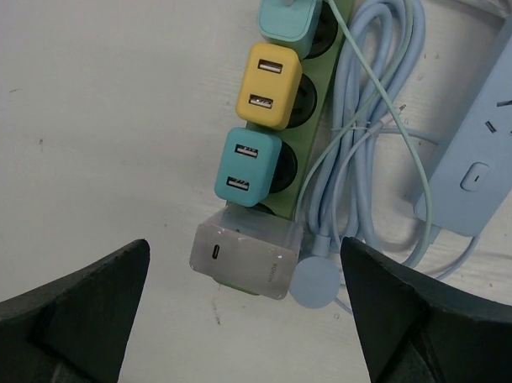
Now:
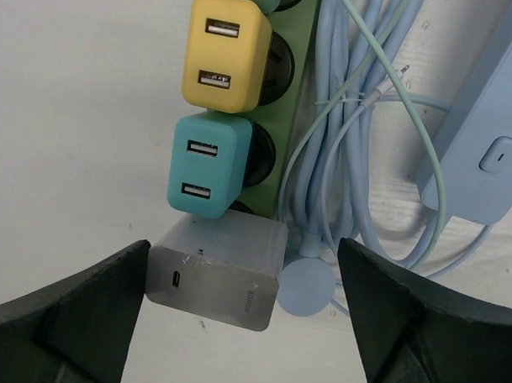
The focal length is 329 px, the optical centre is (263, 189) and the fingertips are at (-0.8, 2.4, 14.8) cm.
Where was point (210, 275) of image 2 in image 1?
[244, 248]
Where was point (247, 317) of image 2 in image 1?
[269, 288]
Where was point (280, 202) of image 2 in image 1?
[298, 207]
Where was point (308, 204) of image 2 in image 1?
[320, 211]
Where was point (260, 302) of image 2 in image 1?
[281, 274]
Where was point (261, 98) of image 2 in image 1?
[289, 121]
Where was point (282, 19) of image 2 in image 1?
[310, 65]
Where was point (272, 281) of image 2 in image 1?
[293, 256]
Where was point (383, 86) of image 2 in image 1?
[385, 118]
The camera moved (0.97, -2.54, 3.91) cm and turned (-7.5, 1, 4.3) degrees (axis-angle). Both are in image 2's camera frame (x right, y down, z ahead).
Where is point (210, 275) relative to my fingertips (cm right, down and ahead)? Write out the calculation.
Same point in image 1: (244, 248)
Lens distortion: small
Corrected for the turn = (244, 248) rotated by (7.5, -1, -4.3) degrees = (241, 206)
Parallax in y = 206 − 275 = -69 px
Pixels from centre = 206 − 189 = 17 px
Depth = (focal length × move down − pixels from centre × move ahead) ÷ parallax = (329 × (-2.54) − 17 × 3.91) ÷ (-69) = (-835.66 − 66.47) ÷ (-69) = -902.13 ÷ (-69) = 13.1 cm
Right of the camera = (x − centre x) × depth ÷ focal length = (210 − 263) × 13.1 ÷ 329 = -2.1 cm
Down from the camera = (y − centre y) × depth ÷ focal length = (275 − 189) × 13.1 ÷ 329 = 3.4 cm
From the fingertips = (right, down, depth) − fingertips = (-2.1, 3.4, 13.1) − (-0.8, 2.4, 14.8) = (-1.3, 1.0, -1.7) cm
Would the fingertips close on that exact spot? yes
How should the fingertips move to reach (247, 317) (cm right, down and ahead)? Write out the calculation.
Same point in image 1: (269, 288)
Lens distortion: small
Corrected for the turn = (269, 288) rotated by (7.5, -1, -4.3) degrees = (269, 242)
Parallax in y = 242 − 317 = -75 px
Pixels from centre = 242 − 189 = 53 px
Depth = (focal length × move down − pixels from centre × move ahead) ÷ parallax = (329 × (-2.54) − 53 × 3.91) ÷ (-75) = (-835.66 − 207.23) ÷ (-75) = -1042.89 ÷ (-75) = 13.9 cm
Right of the camera = (x − centre x) × depth ÷ focal length = (247 − 263) × 13.9 ÷ 329 = -0.7 cm
Down from the camera = (y − centre y) × depth ÷ focal length = (317 − 189) × 13.9 ÷ 329 = 5.4 cm
From the fingertips = (right, down, depth) − fingertips = (-0.7, 5.4, 13.9) − (-0.8, 2.4, 14.8) = (0.1, 3.0, -0.9) cm
Would the fingertips close on that exact spot? maybe
